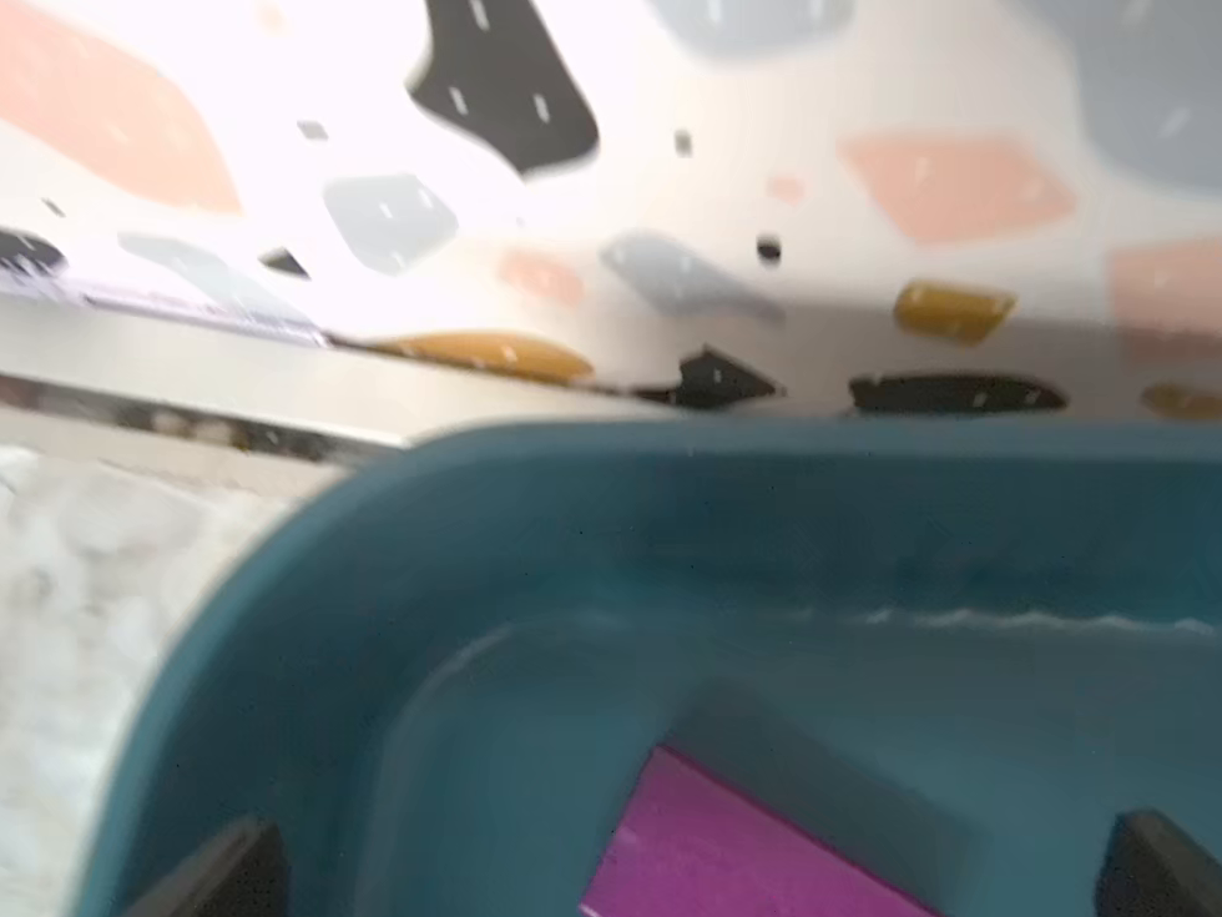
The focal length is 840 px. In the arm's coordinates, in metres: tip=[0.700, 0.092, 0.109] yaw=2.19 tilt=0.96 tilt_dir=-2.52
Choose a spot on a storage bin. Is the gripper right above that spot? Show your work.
Storage bin: pixel (944, 494)
Spot straight below the gripper: (704, 863)
Gap right in the picture ≈ 0.038 m
Gap up in the picture ≈ 0.049 m
Picture right, in the arm's axes = (cos(yaw), sin(yaw)) = (cos(2.19), sin(2.19)) = (-0.580, 0.814)
Picture up, in the arm's axes = (-sin(yaw), cos(yaw)) = (-0.814, -0.580)
Move = gap right × picture right + gap up × picture up = 0.038 × (-0.580, 0.814) + 0.049 × (-0.814, -0.580) = (-0.062, 0.003) m
Target = tip + move = (0.700, 0.092) + (-0.062, 0.003) = (0.638, 0.095) m
Distance to move = √((-0.062)² + 0.003²) = 0.062 m
Lined up (within 0.02 m)? 0.062 ≥ 0.02, so no
